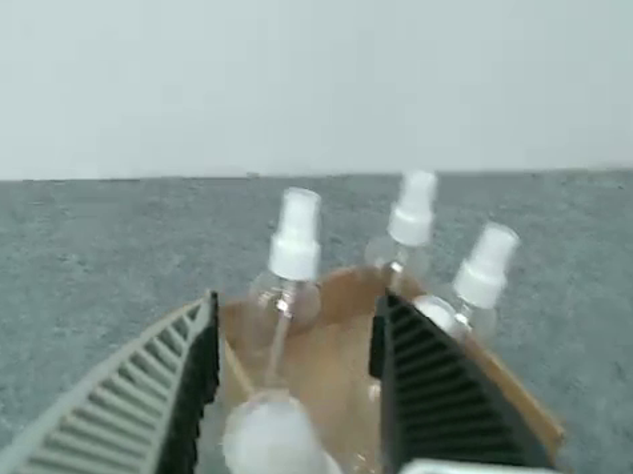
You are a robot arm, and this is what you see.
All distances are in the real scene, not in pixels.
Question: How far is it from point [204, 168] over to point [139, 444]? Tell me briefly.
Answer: The 3D distance between point [204, 168] and point [139, 444] comes to 566 millimeters.

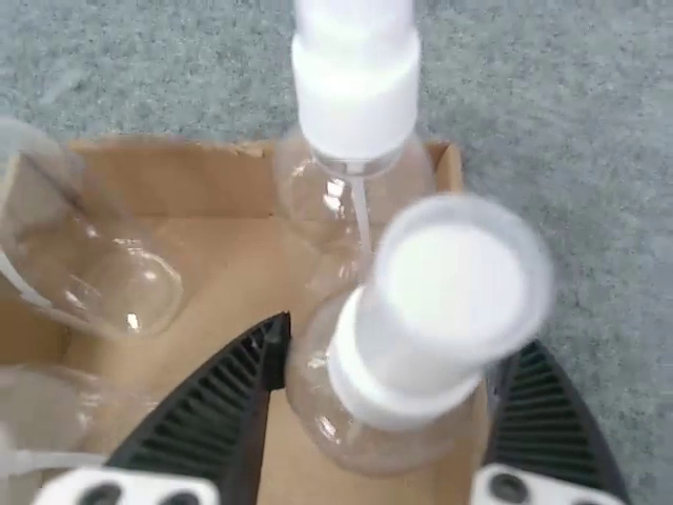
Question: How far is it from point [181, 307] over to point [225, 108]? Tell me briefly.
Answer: The 3D distance between point [181, 307] and point [225, 108] comes to 135 millimeters.

